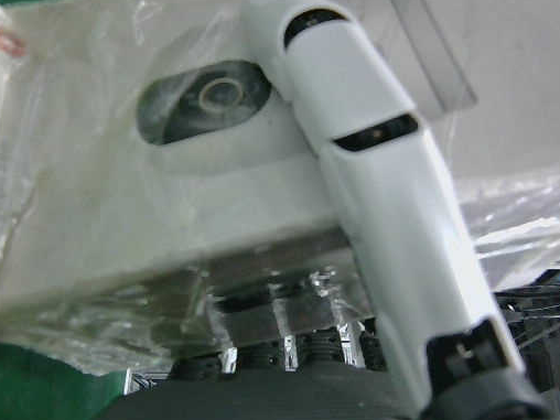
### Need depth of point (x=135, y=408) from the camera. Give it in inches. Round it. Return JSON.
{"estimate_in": 6}

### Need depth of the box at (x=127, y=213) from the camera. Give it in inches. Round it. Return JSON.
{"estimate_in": 7}

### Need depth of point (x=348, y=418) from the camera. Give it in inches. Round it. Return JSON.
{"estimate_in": 6}

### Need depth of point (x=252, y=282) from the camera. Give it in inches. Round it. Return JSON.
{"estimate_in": 7}

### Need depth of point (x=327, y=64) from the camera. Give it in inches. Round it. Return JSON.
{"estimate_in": 7}

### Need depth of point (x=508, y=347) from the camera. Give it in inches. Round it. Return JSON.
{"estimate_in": 5}

